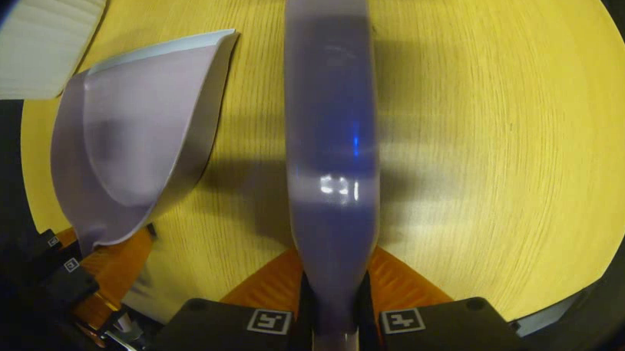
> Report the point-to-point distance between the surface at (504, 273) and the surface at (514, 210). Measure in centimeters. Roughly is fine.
7 centimetres
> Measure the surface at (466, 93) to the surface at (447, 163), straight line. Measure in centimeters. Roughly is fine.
5 centimetres
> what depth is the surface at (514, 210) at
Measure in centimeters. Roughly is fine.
13 centimetres
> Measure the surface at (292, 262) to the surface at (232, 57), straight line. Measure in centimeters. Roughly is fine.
15 centimetres
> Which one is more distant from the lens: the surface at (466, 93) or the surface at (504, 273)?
the surface at (504, 273)
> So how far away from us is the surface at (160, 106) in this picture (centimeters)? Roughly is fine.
16 centimetres
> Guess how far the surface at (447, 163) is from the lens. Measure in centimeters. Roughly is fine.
14 centimetres
